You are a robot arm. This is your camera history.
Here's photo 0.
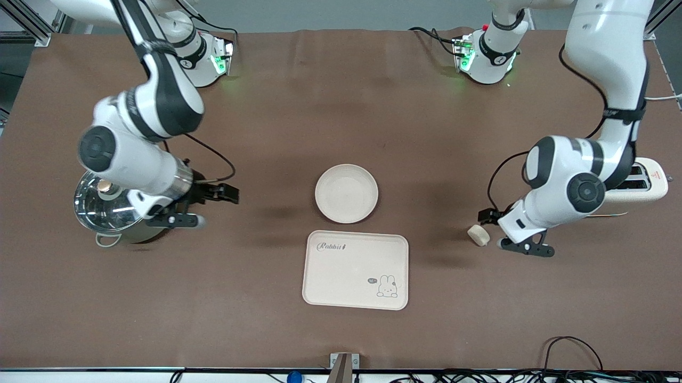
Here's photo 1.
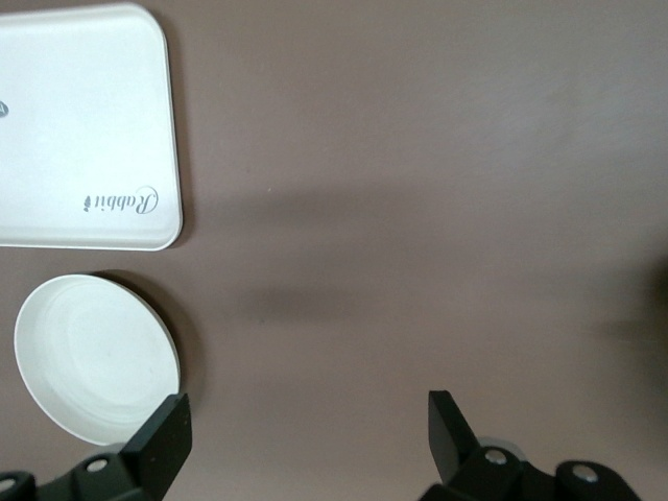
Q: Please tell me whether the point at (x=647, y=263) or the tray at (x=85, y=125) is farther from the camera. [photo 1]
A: the tray at (x=85, y=125)
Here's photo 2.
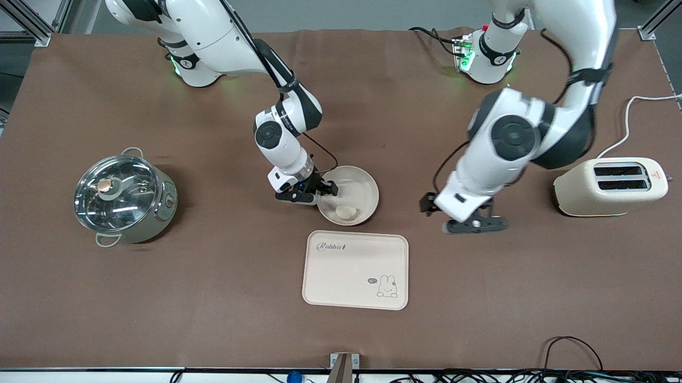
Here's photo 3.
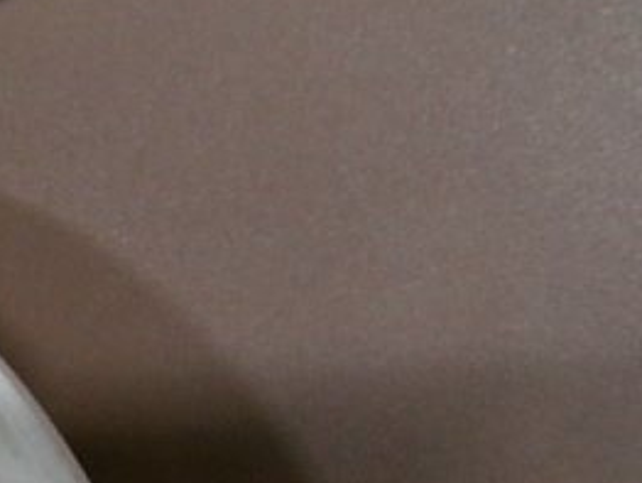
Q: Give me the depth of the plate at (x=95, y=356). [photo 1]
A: Maybe 44.9 cm.
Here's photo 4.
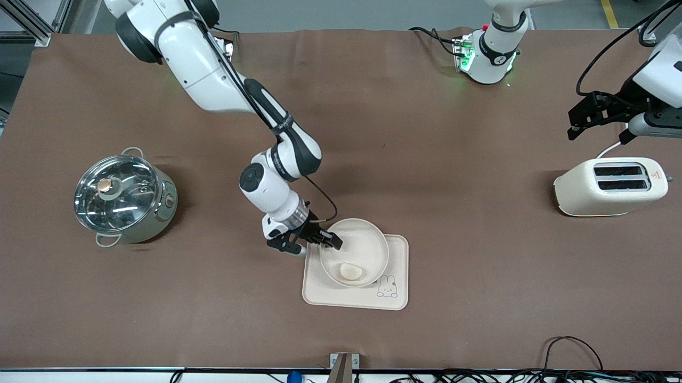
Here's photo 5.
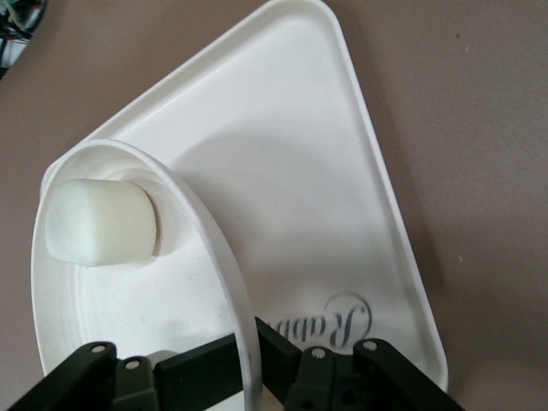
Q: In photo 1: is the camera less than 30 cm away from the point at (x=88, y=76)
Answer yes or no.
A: no
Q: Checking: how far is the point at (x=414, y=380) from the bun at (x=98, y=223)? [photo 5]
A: Roughly 16.0 cm in a straight line.
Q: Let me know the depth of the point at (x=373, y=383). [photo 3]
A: It's roughly 13.2 cm from the lens.
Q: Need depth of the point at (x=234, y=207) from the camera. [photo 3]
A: It's roughly 13.7 cm from the lens.
